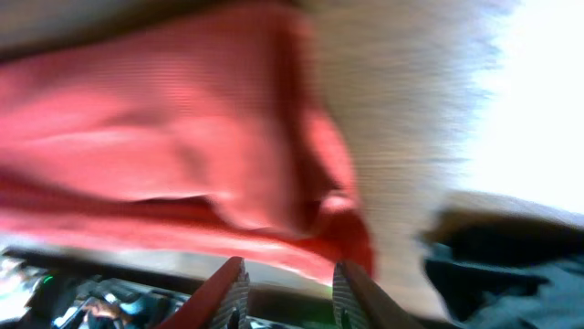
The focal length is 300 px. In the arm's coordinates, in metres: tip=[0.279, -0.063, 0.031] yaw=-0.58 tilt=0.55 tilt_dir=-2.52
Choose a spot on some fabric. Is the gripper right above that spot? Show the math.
Fabric: at (173, 151)
Going straight down, the gripper lands at: (305, 200)
Offset right in the picture ≈ -0.047 m
Offset up in the picture ≈ 0.018 m
Picture right, in the arm's axes = (cos(yaw), sin(yaw)) = (cos(-0.58), sin(-0.58)) = (0.836, -0.548)
Picture up, in the arm's axes = (-sin(yaw), cos(yaw)) = (0.548, 0.836)
Move = offset right × picture right + offset up × picture up = -0.047 × (0.836, -0.548) + 0.018 × (0.548, 0.836) = (-0.029, 0.041) m
New position = tip + move = (0.279, -0.063) + (-0.029, 0.041) = (0.250, -0.022) m
Distance to move = √((-0.029)² + 0.041²) = 0.050 m
Lined up (within 0.02 m)? 0.050 ≥ 0.02, so no
